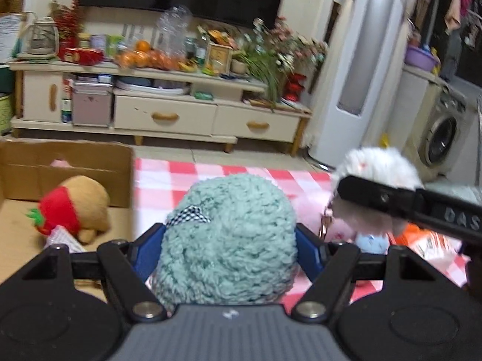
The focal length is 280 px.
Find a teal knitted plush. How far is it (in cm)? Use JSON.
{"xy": [232, 238], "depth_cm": 12.1}
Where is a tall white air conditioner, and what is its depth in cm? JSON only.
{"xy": [362, 59], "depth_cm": 137.0}
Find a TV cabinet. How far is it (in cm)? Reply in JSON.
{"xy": [165, 115], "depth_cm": 131.9}
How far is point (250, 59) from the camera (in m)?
1.49
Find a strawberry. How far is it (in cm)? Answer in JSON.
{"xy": [70, 209], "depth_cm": 26.2}
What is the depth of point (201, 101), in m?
1.35
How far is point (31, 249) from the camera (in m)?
0.25
